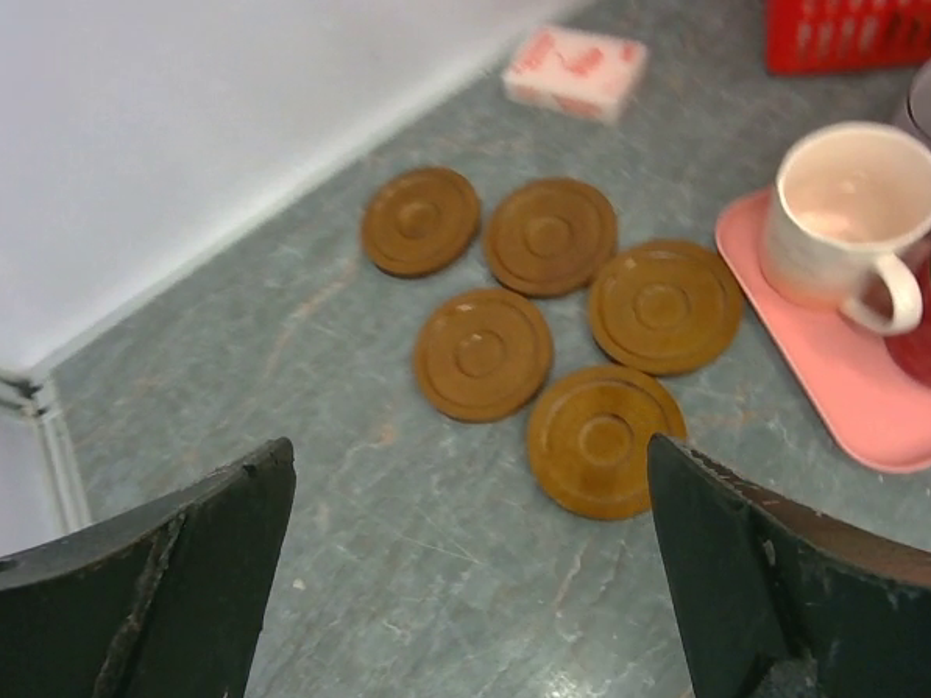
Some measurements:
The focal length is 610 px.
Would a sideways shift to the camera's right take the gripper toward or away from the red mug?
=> toward
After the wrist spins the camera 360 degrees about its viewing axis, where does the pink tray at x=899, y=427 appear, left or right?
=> right
